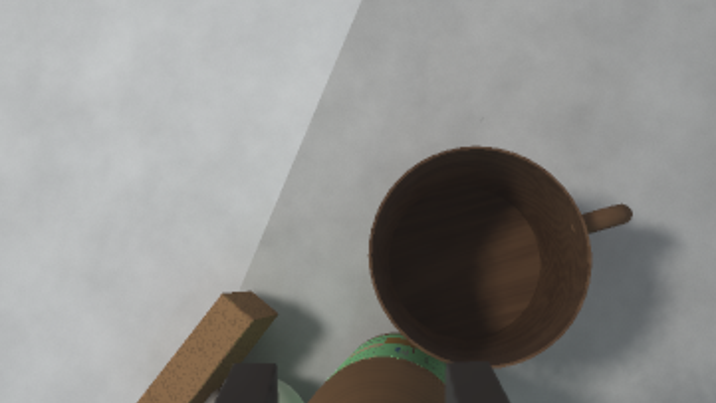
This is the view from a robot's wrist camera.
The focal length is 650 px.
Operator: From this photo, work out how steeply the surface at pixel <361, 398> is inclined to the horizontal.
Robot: 62°
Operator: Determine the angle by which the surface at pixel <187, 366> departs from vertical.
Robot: 90°
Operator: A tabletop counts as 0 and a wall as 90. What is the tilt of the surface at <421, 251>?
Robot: 0°
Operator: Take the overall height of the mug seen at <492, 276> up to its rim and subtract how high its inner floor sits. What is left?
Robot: 0.106m
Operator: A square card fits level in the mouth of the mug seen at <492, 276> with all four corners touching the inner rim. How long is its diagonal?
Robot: 0.096m
